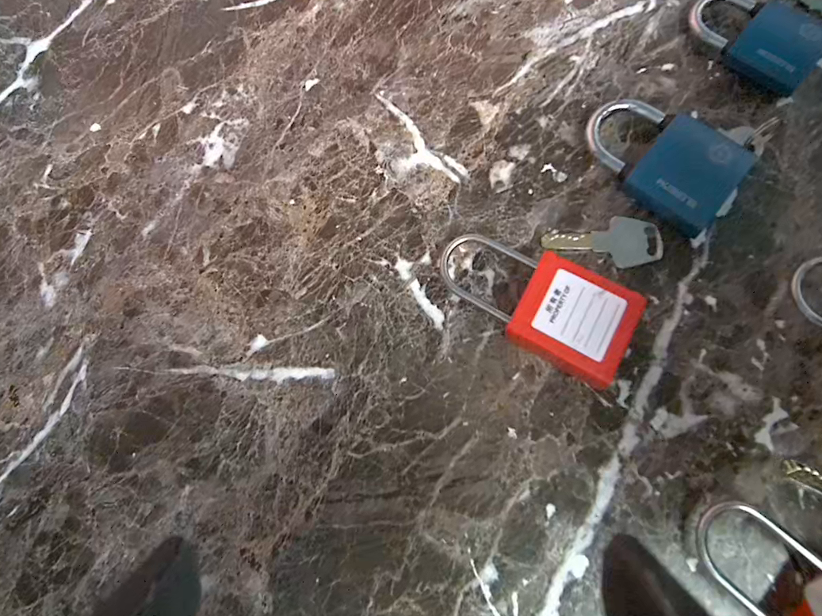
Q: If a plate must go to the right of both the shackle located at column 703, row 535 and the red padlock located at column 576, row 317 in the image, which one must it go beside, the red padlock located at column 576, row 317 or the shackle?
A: The shackle.
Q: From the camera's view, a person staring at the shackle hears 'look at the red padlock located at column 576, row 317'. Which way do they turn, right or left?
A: Left.
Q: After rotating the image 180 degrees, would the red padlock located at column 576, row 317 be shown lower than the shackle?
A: Yes.
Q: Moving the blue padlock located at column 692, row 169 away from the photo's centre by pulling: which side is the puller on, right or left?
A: Right.
